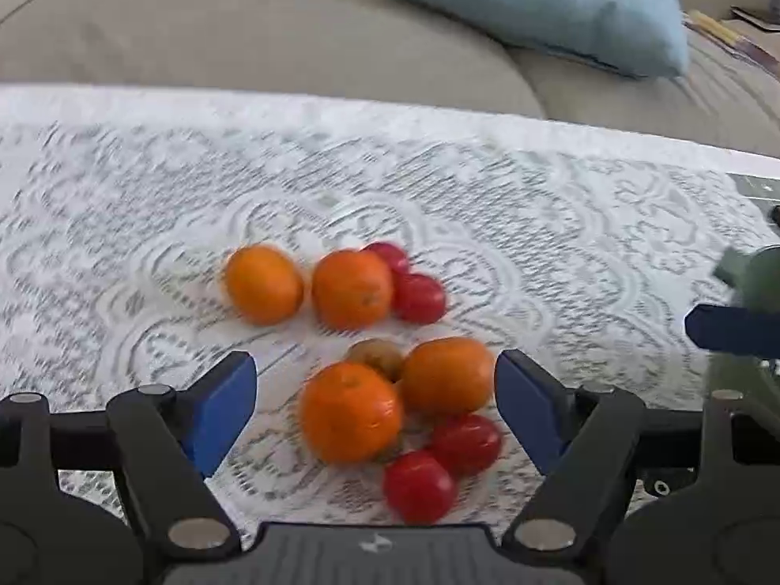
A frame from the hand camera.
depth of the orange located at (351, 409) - 9.4 in.
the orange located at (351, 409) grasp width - 1.7 in.
